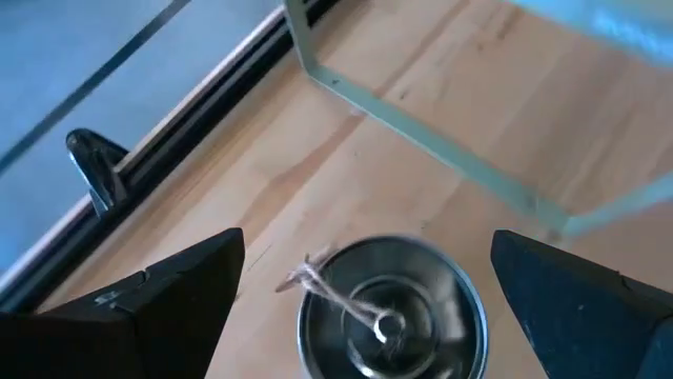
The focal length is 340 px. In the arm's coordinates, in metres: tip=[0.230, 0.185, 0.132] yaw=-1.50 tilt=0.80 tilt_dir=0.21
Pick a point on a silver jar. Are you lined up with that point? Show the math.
Silver jar: pixel (391, 314)
Spot straight below the gripper: (376, 277)
Error right in the image ≈ 0.006 m
Error up in the image ≈ -0.015 m
Image right, in the arm's axes = (cos(yaw), sin(yaw)) = (cos(-1.50), sin(-1.50)) = (0.071, -0.997)
Image up, in the arm's axes = (-sin(yaw), cos(yaw)) = (0.997, 0.071)
Move = error right × image right + error up × image up = 0.006 × (0.071, -0.997) + (-0.015) × (0.997, 0.071) = (-0.015, -0.007) m
Goal = tip + move = (0.230, 0.185) + (-0.015, -0.007) = (0.215, 0.178) m
Length of the move = √((-0.015)² + (-0.007)²) = 0.017 m
Lined up (within 0.02 m)? 0.017 < 0.02, so yes
